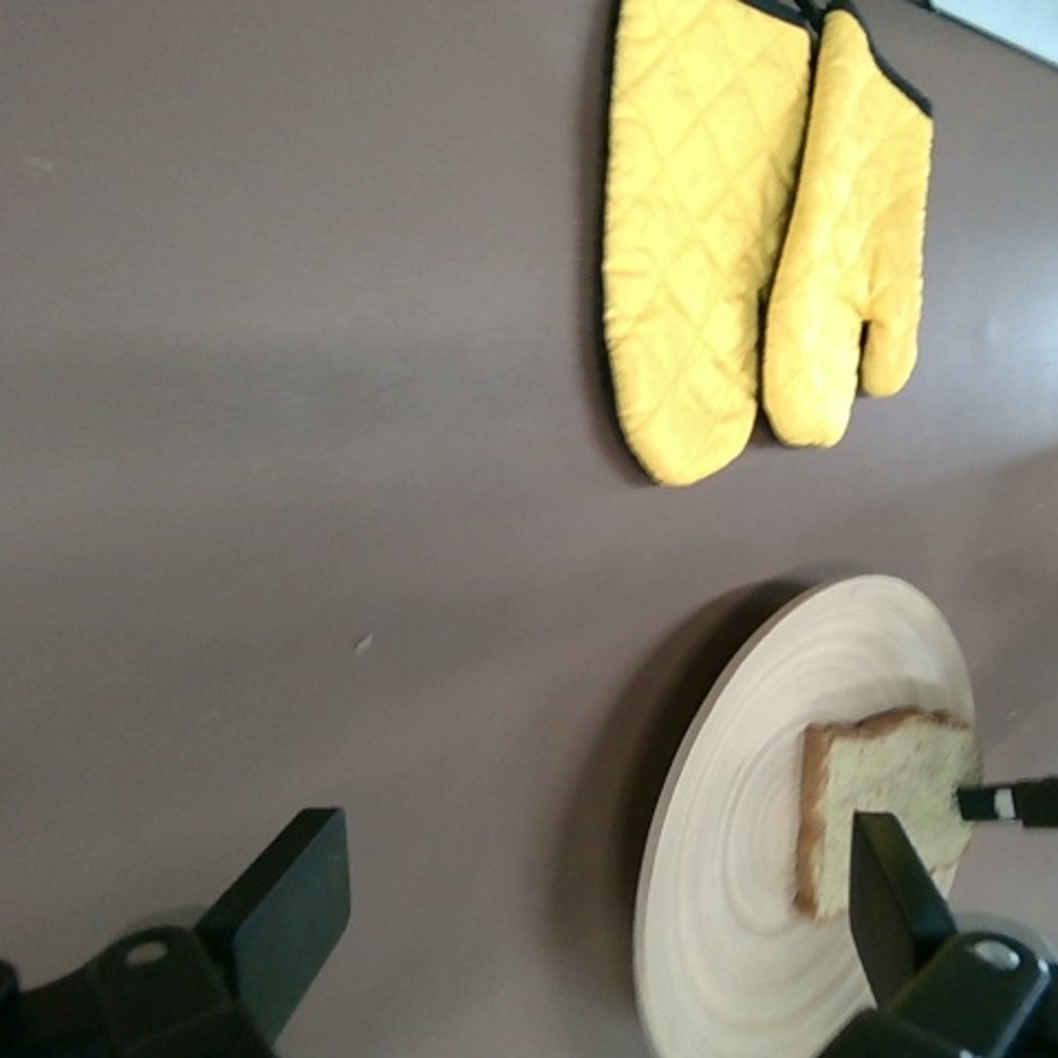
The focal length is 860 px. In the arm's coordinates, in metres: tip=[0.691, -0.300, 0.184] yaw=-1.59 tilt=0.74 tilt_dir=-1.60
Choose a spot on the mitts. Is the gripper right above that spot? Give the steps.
Mitts: at (757, 221)
Spot straight below the gripper: (275, 685)
Error right in the image: about 0.235 m
Error up in the image: about 0.193 m
Image right, in the arm's axes = (cos(yaw), sin(yaw)) = (cos(-1.59), sin(-1.59)) = (-0.019, -1.000)
Image up, in the arm's axes = (-sin(yaw), cos(yaw)) = (1.000, -0.019)
Move = error right * image right + error up * image up = 0.235 * (-0.019, -1.000) + 0.193 * (1.000, -0.019) = (0.189, -0.239) m
Goal = tip + move = (0.691, -0.300) + (0.189, -0.239) = (0.880, -0.539) m
Length of the move = sqrt(0.189^2 + (-0.239)^2) = 0.305 m
Lined up (within 0.02 m)? 0.305 >= 0.02, so no
